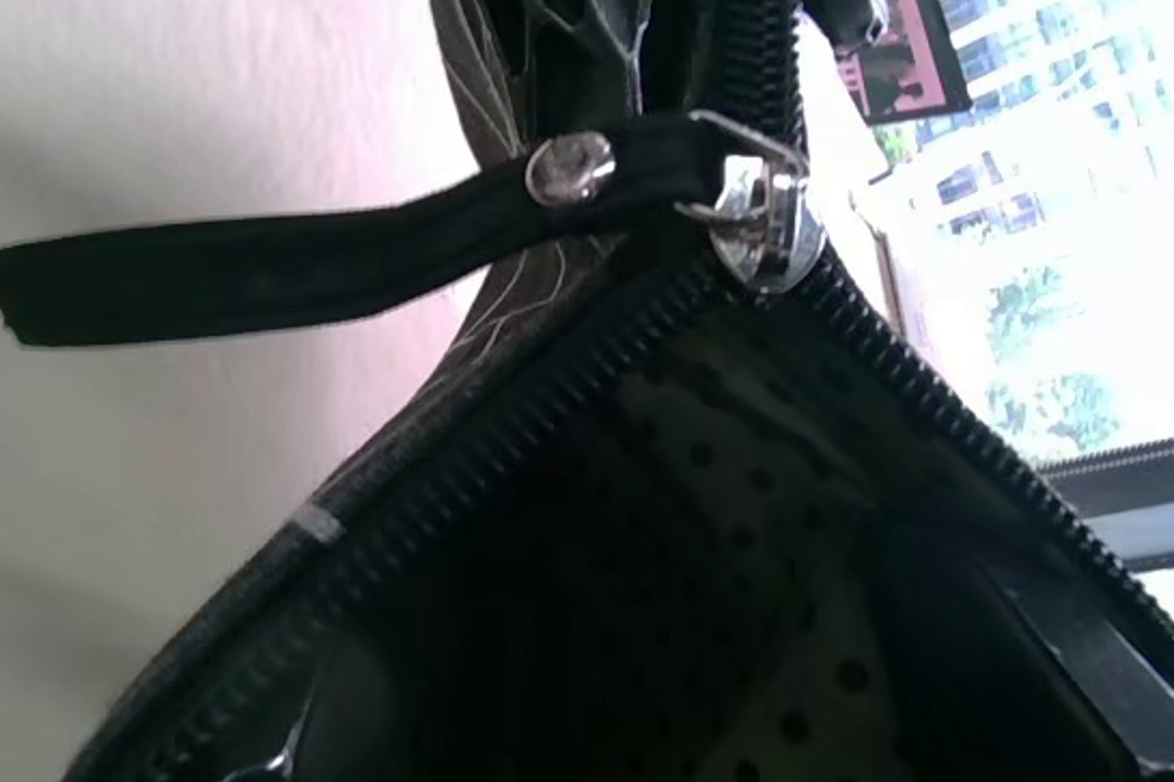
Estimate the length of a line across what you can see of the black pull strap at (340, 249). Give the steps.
True size ≈ 6.3 cm
Opposite edges: (5, 318), (719, 173)
Size in pixels = √((719 - 5)² + (318 - 173)²) = 729 px
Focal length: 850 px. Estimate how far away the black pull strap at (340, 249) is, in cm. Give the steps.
Depth = focal length × true size / size in pixels = 850 × 6.3 / 729 = 7.3 cm
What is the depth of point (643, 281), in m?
0.068
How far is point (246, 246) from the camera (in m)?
0.069
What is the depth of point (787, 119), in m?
0.068
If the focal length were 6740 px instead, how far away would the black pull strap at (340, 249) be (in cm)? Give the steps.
Depth = focal length × true size / size in pixels = 6740 × 6.3 / 729 = 58.2 cm
